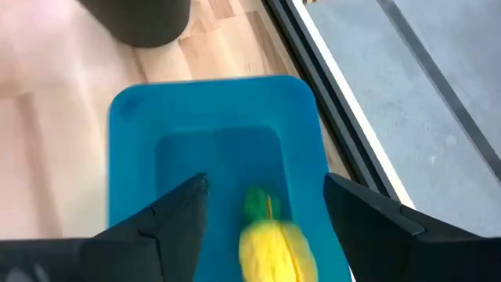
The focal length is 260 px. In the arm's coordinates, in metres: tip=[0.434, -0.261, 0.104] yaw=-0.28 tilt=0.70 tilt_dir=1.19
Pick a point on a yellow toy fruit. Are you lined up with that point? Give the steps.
Yellow toy fruit: at (277, 261)
Where the gripper would land if it went straight down: (254, 200)
Offset right in the picture: about 0.012 m
Offset up in the picture: about -0.037 m
Picture right, in the arm's axes = (cos(yaw), sin(yaw)) = (cos(-0.28), sin(-0.28)) = (0.961, -0.276)
Picture up, in the arm's axes = (-sin(yaw), cos(yaw)) = (0.276, 0.961)
Move = offset right * picture right + offset up * picture up = 0.012 * (0.961, -0.276) + (-0.037) * (0.276, 0.961) = (0.001, -0.039) m
New position = tip + move = (0.434, -0.261) + (0.001, -0.039) = (0.435, -0.300) m
Length of the move = sqrt(0.001^2 + (-0.039)^2) = 0.039 m
Lined up (within 0.02 m)? 0.039 >= 0.02, so no
